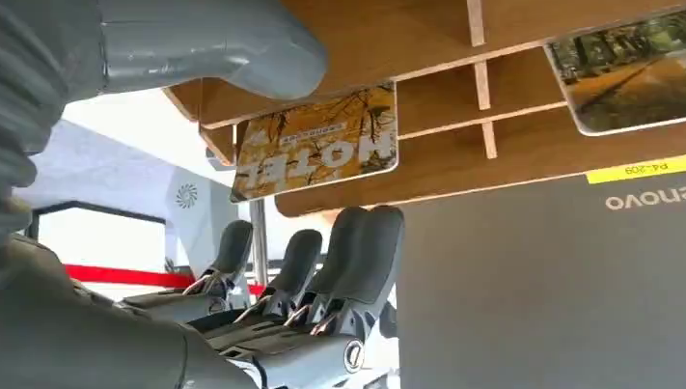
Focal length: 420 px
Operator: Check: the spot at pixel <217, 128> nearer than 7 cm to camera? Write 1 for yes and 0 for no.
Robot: 0
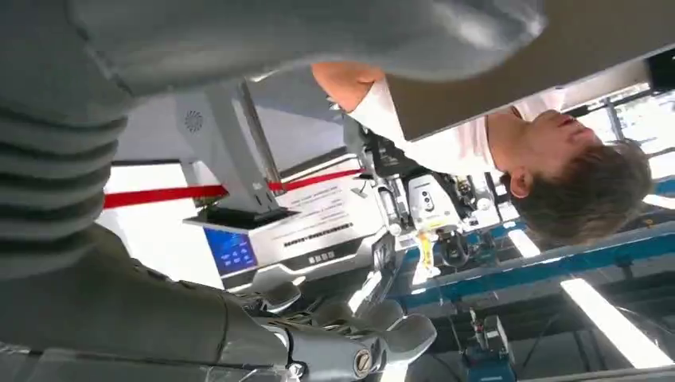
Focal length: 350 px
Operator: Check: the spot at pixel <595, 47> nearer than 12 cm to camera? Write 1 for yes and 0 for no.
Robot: 0
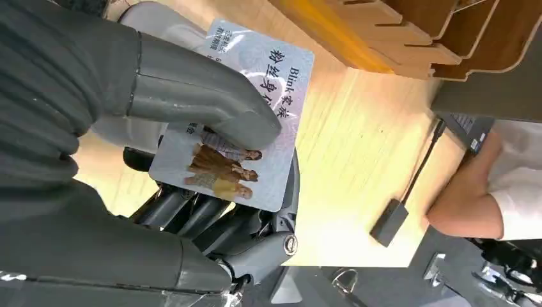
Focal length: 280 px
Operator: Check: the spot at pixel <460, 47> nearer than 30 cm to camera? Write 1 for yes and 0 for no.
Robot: 1
